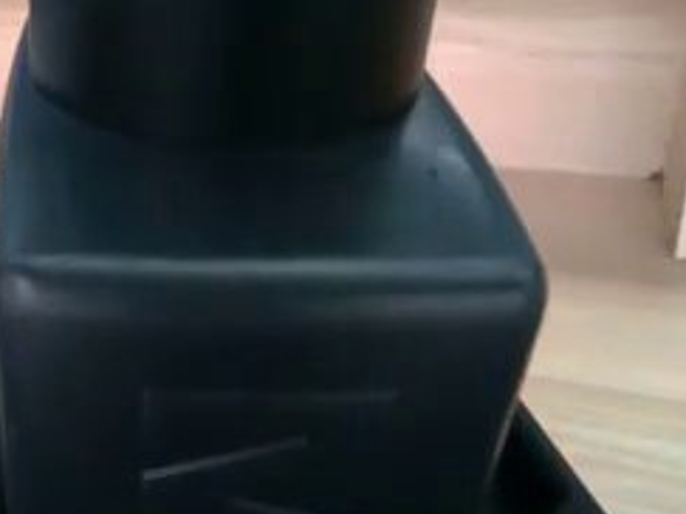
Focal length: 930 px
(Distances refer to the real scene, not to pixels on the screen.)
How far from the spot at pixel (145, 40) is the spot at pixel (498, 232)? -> Approximately 28 mm.
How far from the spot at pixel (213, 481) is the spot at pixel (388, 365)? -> Approximately 15 mm.
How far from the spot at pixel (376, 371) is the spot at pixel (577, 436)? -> Approximately 301 mm.
